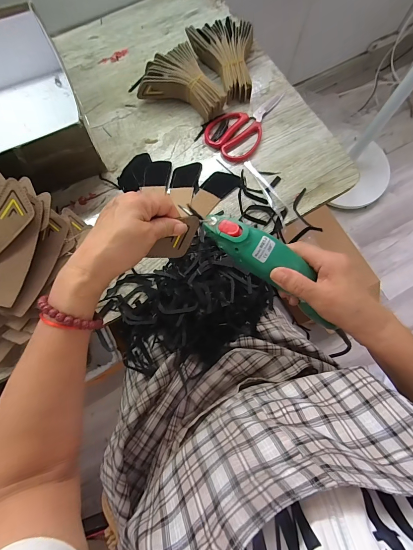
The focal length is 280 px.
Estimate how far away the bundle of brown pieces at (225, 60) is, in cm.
54.3
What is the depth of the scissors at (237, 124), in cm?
53.3
